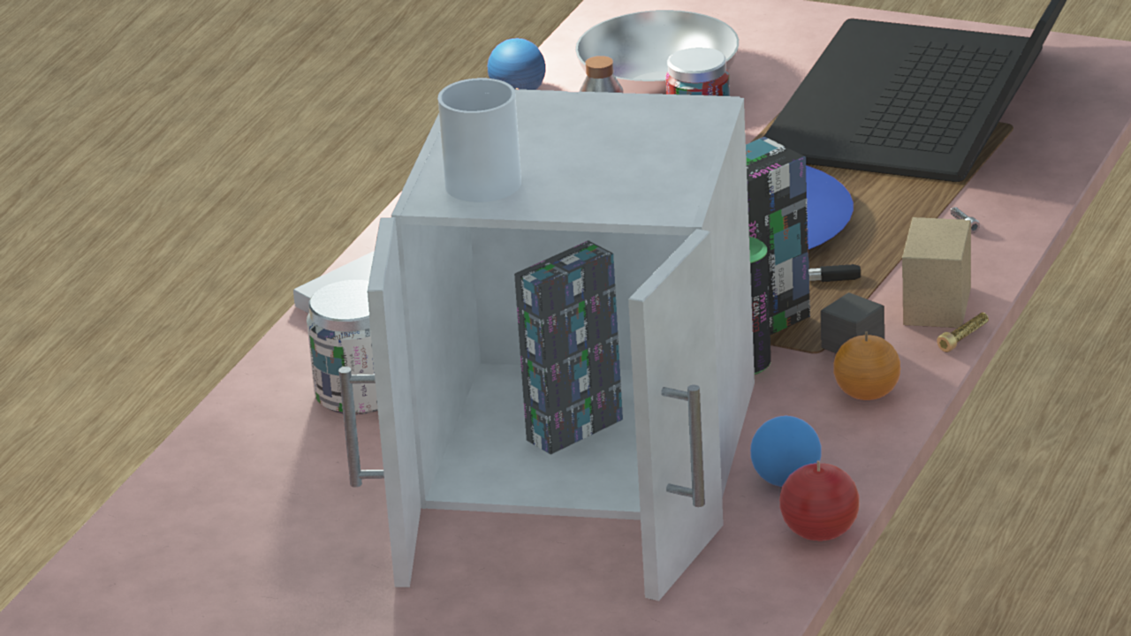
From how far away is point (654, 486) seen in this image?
133.70 inches

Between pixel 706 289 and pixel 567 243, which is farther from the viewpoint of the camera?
pixel 567 243

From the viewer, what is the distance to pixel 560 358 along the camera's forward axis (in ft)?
11.91

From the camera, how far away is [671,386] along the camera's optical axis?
133.48 inches

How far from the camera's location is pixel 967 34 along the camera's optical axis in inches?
173.59

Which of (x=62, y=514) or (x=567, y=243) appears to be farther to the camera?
(x=62, y=514)

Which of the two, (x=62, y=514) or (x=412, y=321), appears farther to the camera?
(x=62, y=514)

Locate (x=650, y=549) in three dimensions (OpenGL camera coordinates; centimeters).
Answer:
(7.6, -20.7, -342.9)

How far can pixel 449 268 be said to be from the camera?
3.67 m

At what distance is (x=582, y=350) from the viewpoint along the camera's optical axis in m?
3.65

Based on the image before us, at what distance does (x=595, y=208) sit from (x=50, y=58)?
10.257ft

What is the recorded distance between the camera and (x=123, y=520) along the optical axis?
362.8 centimetres

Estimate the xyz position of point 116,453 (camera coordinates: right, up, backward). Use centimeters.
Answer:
(-62.1, -18.7, -530.8)

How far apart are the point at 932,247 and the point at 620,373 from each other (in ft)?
1.11

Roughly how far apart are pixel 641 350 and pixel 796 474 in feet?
0.86

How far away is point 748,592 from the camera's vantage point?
3462 millimetres

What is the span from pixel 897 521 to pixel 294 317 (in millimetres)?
1335

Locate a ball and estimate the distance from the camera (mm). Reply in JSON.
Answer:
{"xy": [784, 448], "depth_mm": 3572}

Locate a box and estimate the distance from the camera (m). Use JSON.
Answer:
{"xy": [569, 346], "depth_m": 3.634}
